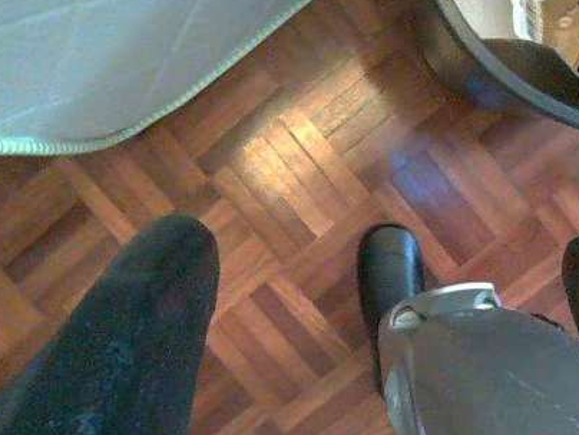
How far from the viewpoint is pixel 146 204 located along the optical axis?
65.7cm

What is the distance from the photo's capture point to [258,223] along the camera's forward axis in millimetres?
645

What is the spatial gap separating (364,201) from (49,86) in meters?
0.334

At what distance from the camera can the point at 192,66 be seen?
554 mm

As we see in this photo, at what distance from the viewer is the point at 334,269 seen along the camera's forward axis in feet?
2.101

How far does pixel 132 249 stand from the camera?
8.7 cm

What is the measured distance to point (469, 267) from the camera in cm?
62.3

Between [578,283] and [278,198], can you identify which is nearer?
[578,283]

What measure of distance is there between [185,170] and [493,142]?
0.330 metres

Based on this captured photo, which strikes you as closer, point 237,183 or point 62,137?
point 62,137

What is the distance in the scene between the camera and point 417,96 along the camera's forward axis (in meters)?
0.611

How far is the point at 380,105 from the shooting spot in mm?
617

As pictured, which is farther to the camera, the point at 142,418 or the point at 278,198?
the point at 278,198

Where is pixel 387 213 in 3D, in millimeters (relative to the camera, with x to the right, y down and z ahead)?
(106, -5, 628)

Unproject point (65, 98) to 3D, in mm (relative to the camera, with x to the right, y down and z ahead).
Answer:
(-159, -85, 439)

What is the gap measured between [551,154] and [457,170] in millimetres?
100

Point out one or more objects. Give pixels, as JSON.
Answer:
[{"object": "bin", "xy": [562, 91]}]

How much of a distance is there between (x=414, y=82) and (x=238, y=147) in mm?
198
